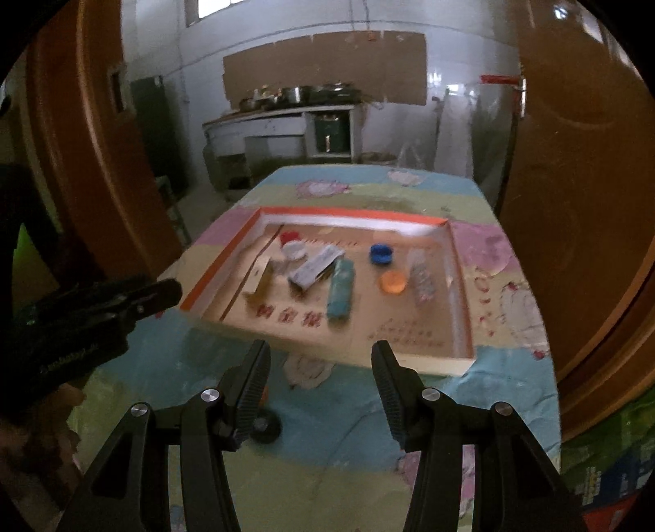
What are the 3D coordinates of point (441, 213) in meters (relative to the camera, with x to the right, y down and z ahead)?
(0.213, -0.119, 0.407)

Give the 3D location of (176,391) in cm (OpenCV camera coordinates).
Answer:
(-14.8, 11.2, 20.7)

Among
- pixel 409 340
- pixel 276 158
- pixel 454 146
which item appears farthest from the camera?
pixel 276 158

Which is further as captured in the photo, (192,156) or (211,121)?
(192,156)

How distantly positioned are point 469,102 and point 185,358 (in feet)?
5.03

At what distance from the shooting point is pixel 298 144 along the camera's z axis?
5.889 feet

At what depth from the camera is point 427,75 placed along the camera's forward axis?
1345 mm

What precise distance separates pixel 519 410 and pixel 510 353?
0.213 feet

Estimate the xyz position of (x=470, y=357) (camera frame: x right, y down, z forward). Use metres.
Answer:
(0.125, 0.066, 0.182)

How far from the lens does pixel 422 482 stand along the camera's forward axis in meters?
0.04

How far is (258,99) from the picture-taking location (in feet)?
4.82

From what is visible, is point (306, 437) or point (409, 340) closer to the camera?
point (306, 437)

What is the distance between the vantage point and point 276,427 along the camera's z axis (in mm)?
174

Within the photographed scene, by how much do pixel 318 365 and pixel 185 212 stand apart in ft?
7.78

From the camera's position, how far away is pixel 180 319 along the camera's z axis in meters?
0.28

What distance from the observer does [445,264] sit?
0.30m

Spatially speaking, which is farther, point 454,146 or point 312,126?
point 312,126

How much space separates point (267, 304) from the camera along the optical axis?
0.28m

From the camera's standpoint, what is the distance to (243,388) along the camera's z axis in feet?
0.26

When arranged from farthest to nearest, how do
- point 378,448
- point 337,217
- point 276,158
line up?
1. point 276,158
2. point 337,217
3. point 378,448

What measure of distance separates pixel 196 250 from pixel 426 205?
0.42 meters

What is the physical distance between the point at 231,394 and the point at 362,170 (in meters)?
0.60

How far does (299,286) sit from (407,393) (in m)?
0.22
